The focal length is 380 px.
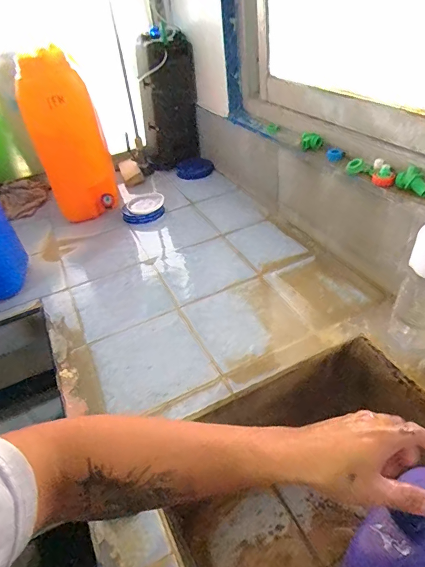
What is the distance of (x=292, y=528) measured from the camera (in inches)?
28.52

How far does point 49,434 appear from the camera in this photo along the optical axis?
0.333 metres

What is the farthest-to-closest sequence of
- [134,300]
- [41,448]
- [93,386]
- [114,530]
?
[134,300]
[93,386]
[114,530]
[41,448]

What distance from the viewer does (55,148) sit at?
3.470 feet

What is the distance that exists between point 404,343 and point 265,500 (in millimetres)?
415

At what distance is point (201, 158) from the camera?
128.3 centimetres

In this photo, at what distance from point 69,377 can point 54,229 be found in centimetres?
52.2

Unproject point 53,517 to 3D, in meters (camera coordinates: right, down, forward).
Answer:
(-0.130, 0.193, 0.312)

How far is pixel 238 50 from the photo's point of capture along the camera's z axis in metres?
0.988

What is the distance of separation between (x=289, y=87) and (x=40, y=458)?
0.908 m

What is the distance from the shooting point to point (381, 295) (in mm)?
774

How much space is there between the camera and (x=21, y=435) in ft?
1.085

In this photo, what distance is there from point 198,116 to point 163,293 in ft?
2.396

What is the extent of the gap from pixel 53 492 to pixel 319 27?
1067 mm

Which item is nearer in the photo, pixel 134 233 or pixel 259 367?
pixel 259 367

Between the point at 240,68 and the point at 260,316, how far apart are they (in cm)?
69.0

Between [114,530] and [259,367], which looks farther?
[259,367]

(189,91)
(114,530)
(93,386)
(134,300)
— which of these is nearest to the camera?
(114,530)

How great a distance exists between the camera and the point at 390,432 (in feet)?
1.169

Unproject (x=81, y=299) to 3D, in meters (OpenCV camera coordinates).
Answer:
(-0.301, 0.036, 0.870)

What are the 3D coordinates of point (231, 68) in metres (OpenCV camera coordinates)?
(0.052, -0.585, 1.030)

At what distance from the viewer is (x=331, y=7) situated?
0.895m

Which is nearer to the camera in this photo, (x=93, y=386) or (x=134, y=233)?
(x=93, y=386)
